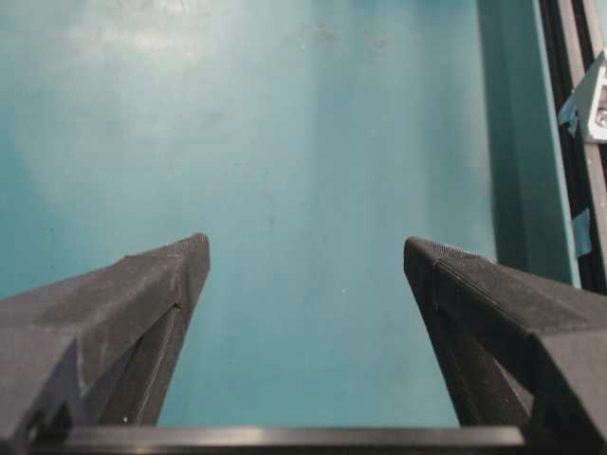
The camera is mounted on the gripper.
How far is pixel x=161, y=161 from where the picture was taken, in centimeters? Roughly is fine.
The camera is 28 centimeters from pixel x=161, y=161.
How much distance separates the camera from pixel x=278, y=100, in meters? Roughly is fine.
Roughly 0.30 meters.
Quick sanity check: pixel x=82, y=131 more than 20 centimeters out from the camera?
yes
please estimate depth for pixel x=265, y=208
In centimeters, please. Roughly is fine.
About 27 centimeters from the camera.
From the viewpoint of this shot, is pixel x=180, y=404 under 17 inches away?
yes
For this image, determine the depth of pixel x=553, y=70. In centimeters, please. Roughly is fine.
Maybe 29 centimeters.
